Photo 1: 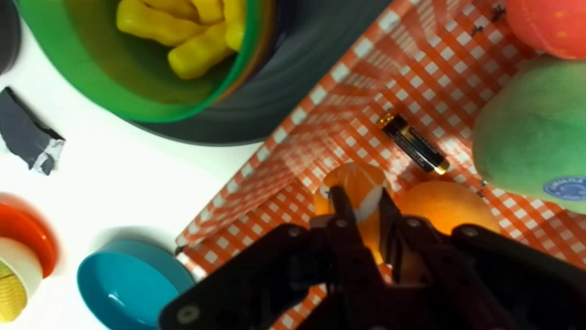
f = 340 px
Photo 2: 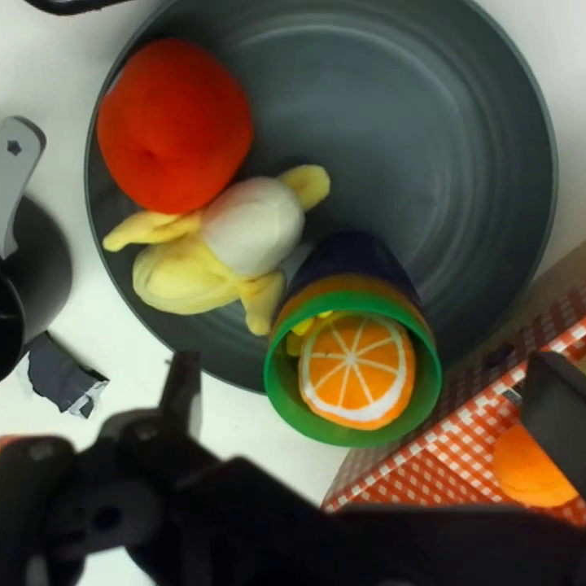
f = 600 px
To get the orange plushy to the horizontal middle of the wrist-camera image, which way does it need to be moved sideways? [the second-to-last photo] Left.
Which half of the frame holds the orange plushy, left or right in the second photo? Left.
